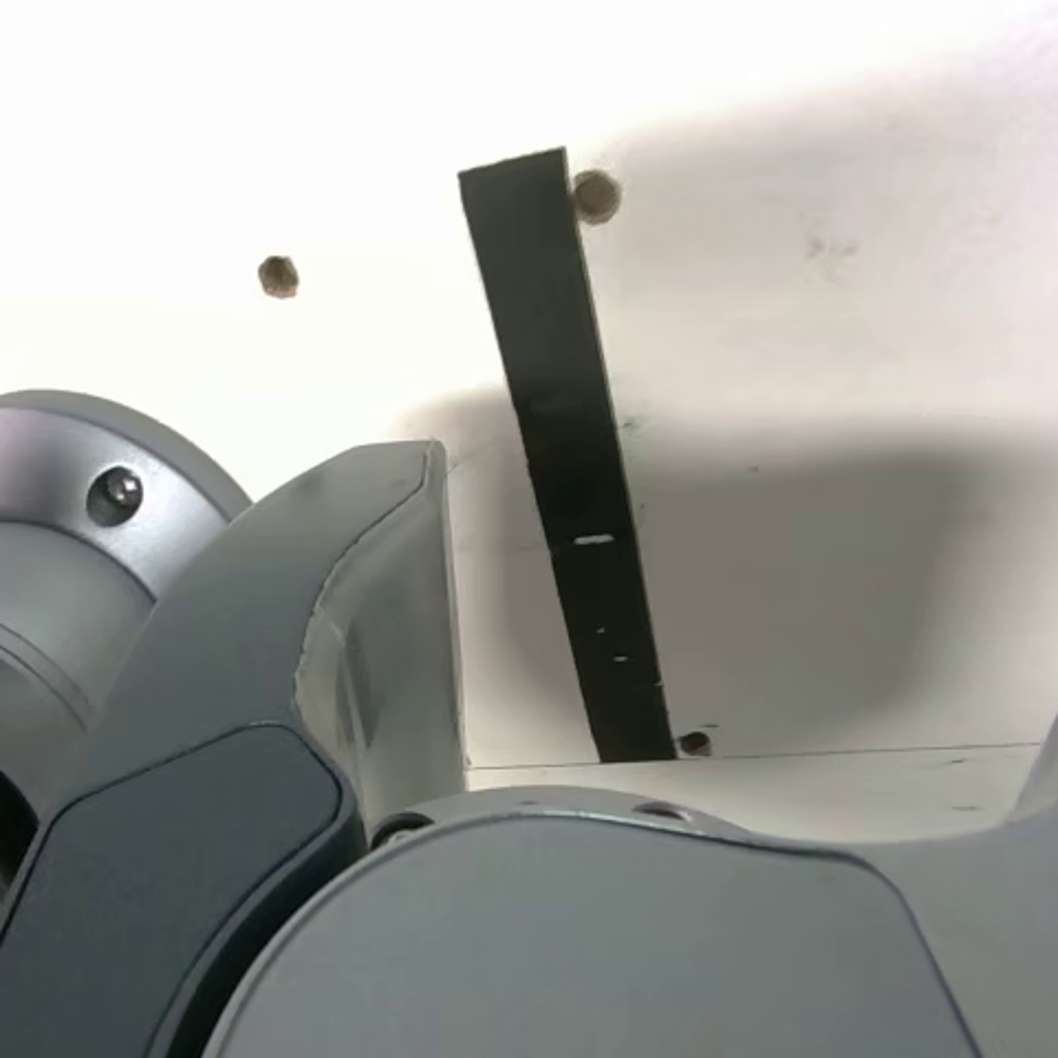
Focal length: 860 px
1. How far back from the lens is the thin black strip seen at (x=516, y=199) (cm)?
15.8 cm
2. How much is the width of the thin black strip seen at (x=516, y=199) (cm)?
1.9 cm
